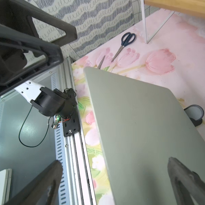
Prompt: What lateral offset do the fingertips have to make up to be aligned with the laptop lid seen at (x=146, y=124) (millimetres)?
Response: right: 40 millimetres

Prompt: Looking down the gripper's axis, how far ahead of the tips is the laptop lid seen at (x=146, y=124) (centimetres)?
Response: 5.3 centimetres

